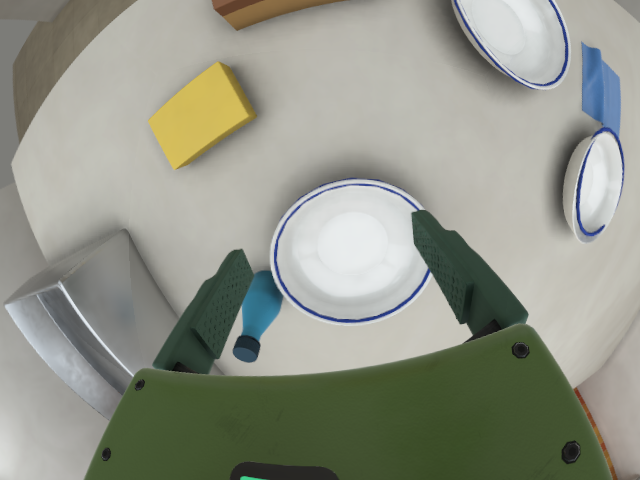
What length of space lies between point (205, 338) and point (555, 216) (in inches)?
20.77

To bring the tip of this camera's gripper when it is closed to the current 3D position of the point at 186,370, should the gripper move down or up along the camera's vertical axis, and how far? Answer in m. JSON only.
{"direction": "down", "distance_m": 0.043}

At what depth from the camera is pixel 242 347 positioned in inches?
9.44

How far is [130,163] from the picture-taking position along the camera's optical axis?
0.28m

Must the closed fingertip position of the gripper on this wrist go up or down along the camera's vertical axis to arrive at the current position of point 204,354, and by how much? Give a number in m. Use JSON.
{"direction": "down", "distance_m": 0.047}

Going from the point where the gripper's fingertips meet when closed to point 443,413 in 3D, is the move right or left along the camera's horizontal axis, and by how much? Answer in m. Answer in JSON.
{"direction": "right", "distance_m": 0.016}

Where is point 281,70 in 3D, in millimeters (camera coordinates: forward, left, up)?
(234, 45, 199)

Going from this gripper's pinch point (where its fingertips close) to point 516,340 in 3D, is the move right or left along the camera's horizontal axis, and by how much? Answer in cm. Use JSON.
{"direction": "right", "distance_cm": 3.6}

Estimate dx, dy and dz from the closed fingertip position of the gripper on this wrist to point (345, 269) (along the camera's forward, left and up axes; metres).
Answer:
(0.199, -0.032, -0.038)

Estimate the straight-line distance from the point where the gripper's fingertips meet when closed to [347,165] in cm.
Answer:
17.1

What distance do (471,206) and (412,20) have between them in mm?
264

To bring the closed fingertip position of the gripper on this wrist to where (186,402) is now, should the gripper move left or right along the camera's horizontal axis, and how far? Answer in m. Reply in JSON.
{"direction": "left", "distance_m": 0.036}

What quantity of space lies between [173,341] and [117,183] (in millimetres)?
380

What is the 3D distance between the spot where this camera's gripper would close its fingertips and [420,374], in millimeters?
111

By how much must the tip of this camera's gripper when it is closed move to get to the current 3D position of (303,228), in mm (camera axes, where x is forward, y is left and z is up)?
(162, 25, 19)

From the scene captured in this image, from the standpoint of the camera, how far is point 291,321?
0.41 m

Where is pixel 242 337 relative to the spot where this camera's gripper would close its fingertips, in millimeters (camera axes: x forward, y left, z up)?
(107, 93, -108)

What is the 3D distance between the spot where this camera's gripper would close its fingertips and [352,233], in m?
0.18

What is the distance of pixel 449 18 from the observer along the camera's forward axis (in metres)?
0.18

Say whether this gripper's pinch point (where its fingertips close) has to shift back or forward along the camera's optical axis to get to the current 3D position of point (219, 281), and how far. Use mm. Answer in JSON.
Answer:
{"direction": "back", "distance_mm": 29}
